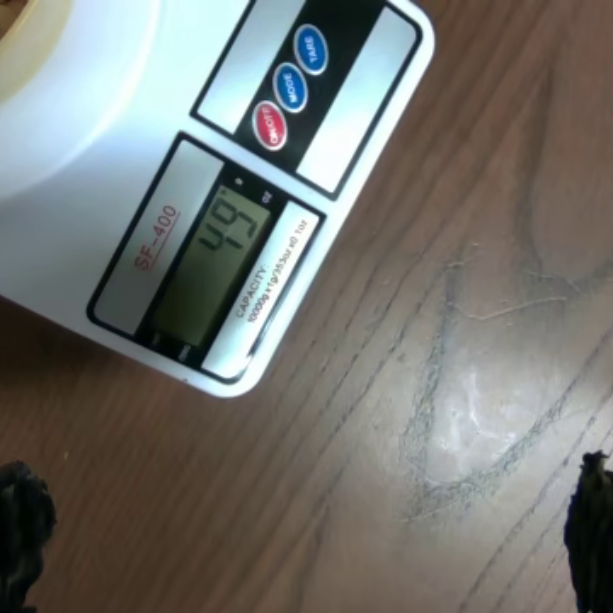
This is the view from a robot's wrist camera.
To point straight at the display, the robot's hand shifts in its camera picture up.
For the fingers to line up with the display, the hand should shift 28 mm to the left.
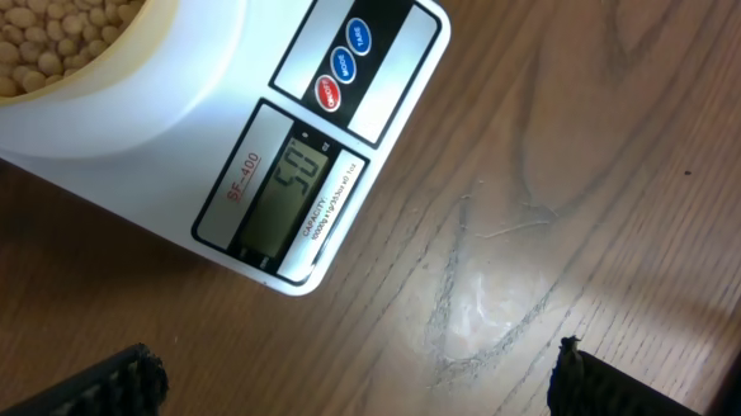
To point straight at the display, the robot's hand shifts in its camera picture up.
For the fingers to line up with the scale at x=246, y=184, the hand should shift 49 mm to the left.
